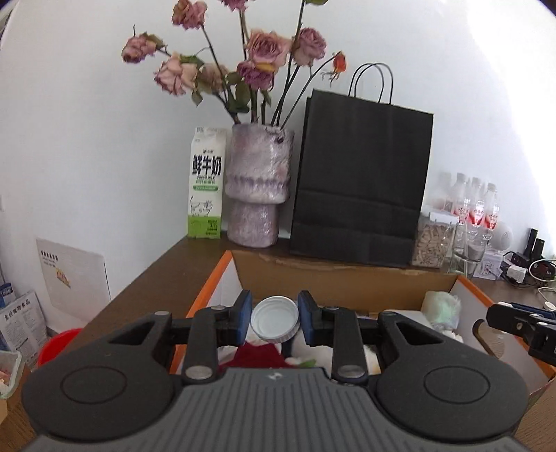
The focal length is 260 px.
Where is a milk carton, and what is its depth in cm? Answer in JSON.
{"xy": [209, 142], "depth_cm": 49.5}
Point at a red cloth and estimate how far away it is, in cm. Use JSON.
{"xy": [255, 356], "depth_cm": 15.8}
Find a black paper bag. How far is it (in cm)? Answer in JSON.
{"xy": [364, 160], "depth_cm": 46.8}
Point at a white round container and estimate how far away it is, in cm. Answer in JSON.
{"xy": [275, 319], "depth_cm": 13.1}
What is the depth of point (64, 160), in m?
0.623
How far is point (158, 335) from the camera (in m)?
0.076
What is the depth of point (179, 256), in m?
0.451
